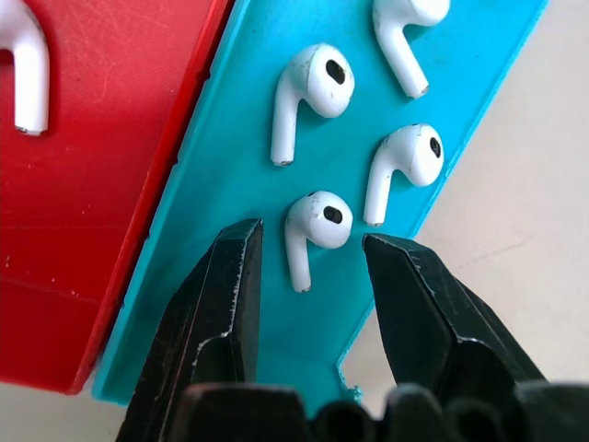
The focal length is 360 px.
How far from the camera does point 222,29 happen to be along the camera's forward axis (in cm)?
6.7

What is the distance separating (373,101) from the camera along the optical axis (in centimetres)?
9.6

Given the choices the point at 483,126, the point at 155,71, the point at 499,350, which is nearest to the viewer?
the point at 499,350

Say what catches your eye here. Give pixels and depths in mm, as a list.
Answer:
- shallow teal plastic tray (231, 184): 94 mm

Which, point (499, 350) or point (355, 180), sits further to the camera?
point (355, 180)

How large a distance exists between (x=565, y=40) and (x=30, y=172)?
14.7cm

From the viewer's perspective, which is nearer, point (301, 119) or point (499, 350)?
point (499, 350)

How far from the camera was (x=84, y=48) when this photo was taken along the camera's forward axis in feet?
0.267

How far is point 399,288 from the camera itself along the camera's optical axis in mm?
84

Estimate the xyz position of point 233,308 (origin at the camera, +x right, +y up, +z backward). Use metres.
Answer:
(-0.010, -0.016, -0.064)

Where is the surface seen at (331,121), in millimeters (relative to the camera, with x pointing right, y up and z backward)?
(11, 26, -96)

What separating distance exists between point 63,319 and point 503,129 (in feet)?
0.434

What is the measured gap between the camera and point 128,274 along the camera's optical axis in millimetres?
71

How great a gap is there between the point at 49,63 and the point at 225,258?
0.193 ft

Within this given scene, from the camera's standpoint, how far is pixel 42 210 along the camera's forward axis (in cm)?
9.1

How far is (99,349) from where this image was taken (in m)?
0.077

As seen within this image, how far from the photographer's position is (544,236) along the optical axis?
0.122 meters

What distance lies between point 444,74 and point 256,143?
2.14 inches
